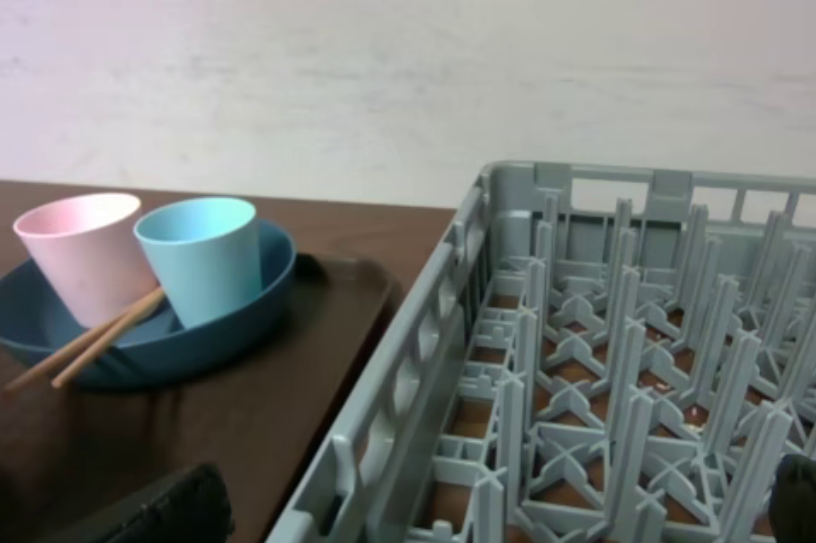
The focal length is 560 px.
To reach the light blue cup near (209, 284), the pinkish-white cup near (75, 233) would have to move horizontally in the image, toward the right.
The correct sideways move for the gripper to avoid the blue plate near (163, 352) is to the right.
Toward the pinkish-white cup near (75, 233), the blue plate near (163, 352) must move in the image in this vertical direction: up.
